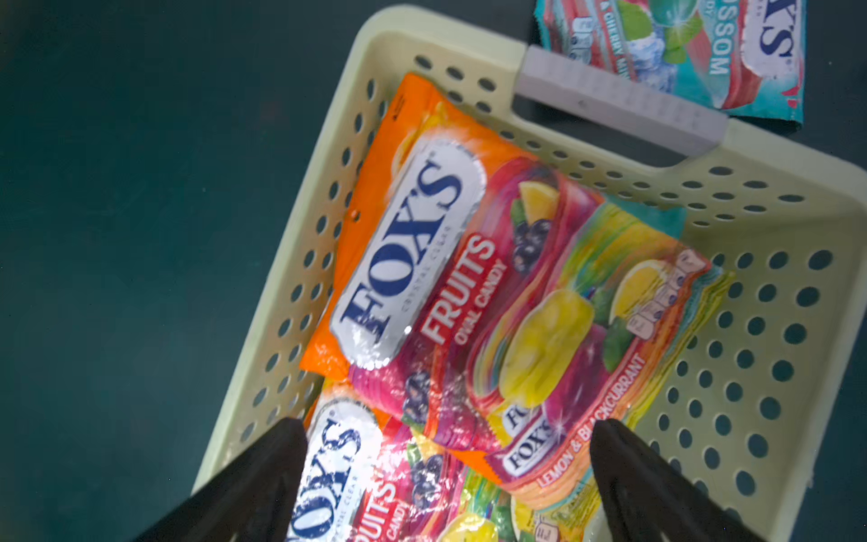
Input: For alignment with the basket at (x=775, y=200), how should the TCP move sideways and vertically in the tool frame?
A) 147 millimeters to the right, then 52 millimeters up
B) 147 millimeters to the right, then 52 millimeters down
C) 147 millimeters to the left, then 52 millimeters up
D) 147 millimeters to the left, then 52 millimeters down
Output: A
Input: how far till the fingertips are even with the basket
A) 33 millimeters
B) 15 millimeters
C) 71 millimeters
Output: C
